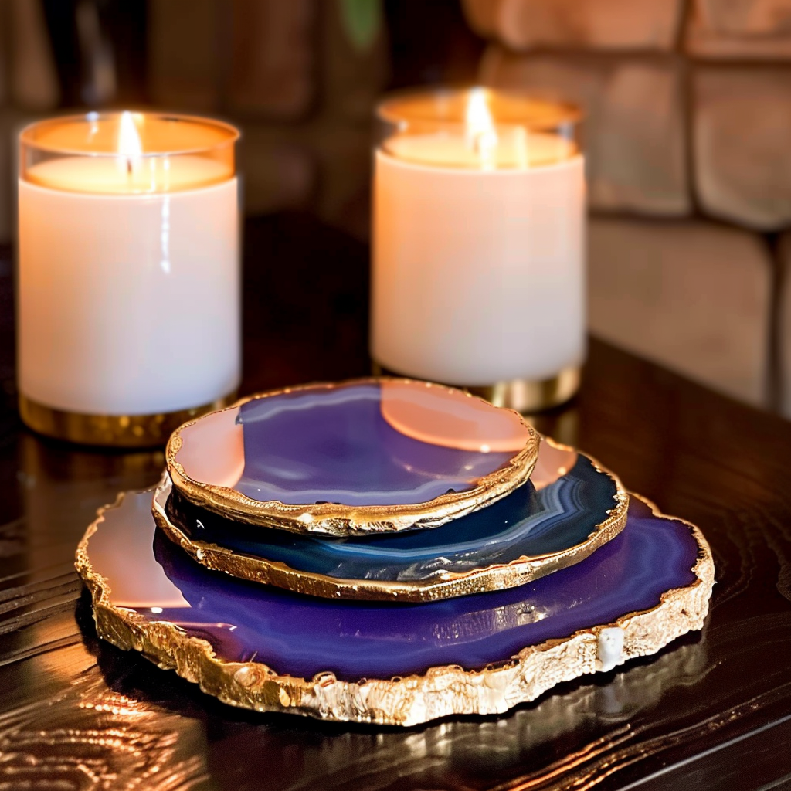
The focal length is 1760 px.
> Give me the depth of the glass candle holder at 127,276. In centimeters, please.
60.5
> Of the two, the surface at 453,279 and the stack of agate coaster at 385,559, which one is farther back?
surface at 453,279
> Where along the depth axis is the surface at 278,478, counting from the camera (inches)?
19.6
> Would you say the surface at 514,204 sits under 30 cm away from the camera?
Nope
